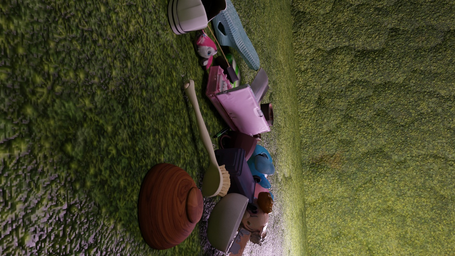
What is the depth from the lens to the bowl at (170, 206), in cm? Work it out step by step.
Edges: (166, 163), (166, 249)
True size across the line of sight: about 14.8 cm
Apparent size = 249 - 163 = 86 px
Focal length: about 330 px
Depth = focal length * true size / apparent size = 330 * 14.8 / 86 = 56.8 cm
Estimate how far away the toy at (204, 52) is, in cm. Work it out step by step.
Edges: (200, 30), (211, 64)
True size across the line of sight: about 8.5 cm
Apparent size = sqrt((211 - 200)^2 + (64 - 30)^2) = 36 px
Depth = focal length * true size / apparent size = 330 * 8.5 / 36 = 77.9 cm
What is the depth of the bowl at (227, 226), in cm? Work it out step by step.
Edges: (237, 193), (215, 248)
True size across the line of sight: about 13.6 cm
Apparent size = sqrt((237 - 215)^2 + (248 - 193)^2) = 59 px
Depth = focal length * true size / apparent size = 330 * 13.6 / 59 = 76.1 cm
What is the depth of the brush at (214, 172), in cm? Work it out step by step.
Edges: (192, 79), (212, 196)
True size across the line of sight: about 26.0 cm
Apparent size = sqrt((212 - 192)^2 + (196 - 79)^2) = 119 px
Depth = focal length * true size / apparent size = 330 * 26.0 / 119 = 72.1 cm
